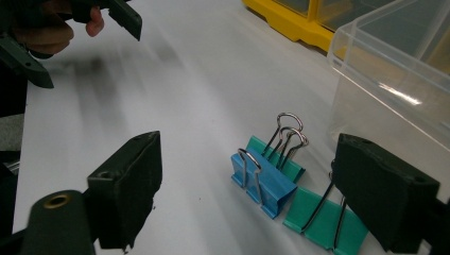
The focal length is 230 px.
**The blue clip at 271,188 length?**
About 4.3 centimetres.

**Work out how far the blue clip at 271,188 is from the camera's viewpoint.**
13.8 centimetres from the camera.

